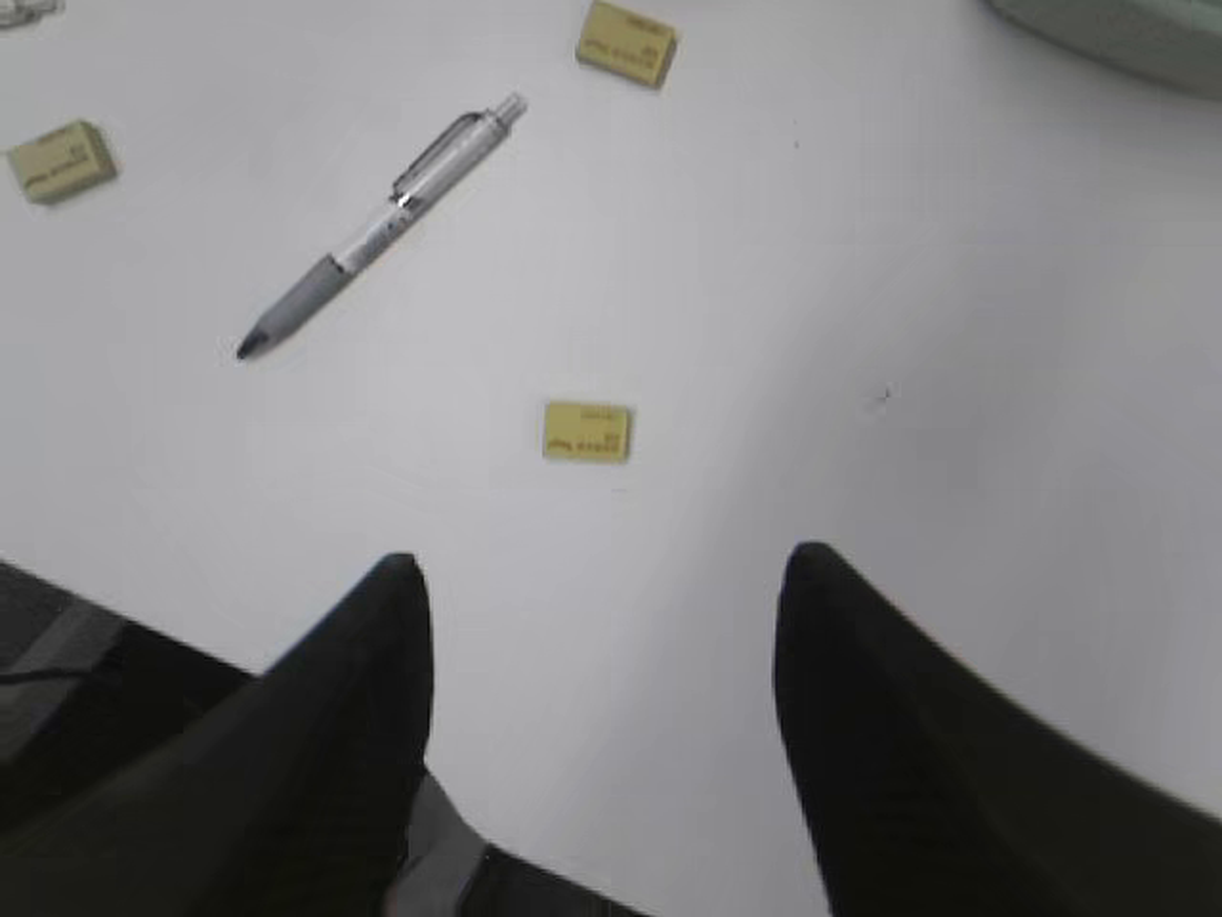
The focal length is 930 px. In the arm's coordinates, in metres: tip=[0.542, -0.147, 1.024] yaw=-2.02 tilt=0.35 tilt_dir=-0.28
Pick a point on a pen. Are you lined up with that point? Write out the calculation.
Pen: at (472, 134)
Going straight down, the gripper lands at: (632, 436)
Error right in the image ≈ -0.059 m
Error up in the image ≈ 0.113 m
Image right, in the arm's axes = (cos(yaw), sin(yaw)) = (cos(-2.02), sin(-2.02)) = (-0.434, -0.901)
Image up, in the arm's axes = (-sin(yaw), cos(yaw)) = (0.901, -0.434)
Move = error right × image right + error up × image up = -0.059 × (-0.434, -0.901) + 0.113 × (0.901, -0.434) = (0.127, 0.004) m
Goal = tip + move = (0.542, -0.147) + (0.127, 0.004) = (0.669, -0.143) m
Length of the move = √(0.127² + 0.004²) = 0.127 m
Lined up (within 0.02 m)? 0.127 ≥ 0.02, so no
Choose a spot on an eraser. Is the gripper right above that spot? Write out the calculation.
Eraser: at (621, 42)
Going straight down, the gripper lands at: (632, 436)
Error right in the image ≈ -0.004 m
Error up in the image ≈ 0.144 m
Image right, in the arm's axes = (cos(yaw), sin(yaw)) = (cos(-2.02), sin(-2.02)) = (-0.434, -0.901)
Image up, in the arm's axes = (-sin(yaw), cos(yaw)) = (0.901, -0.434)
Move = error right × image right + error up × image up = -0.004 × (-0.434, -0.901) + 0.144 × (0.901, -0.434) = (0.131, -0.059) m
Goal = tip + move = (0.542, -0.147) + (0.131, -0.059) = (0.673, -0.206) m
Length of the move = √(0.131² + (-0.059)²) = 0.144 m
Lined up (within 0.02 m)? 0.144 ≥ 0.02, so no
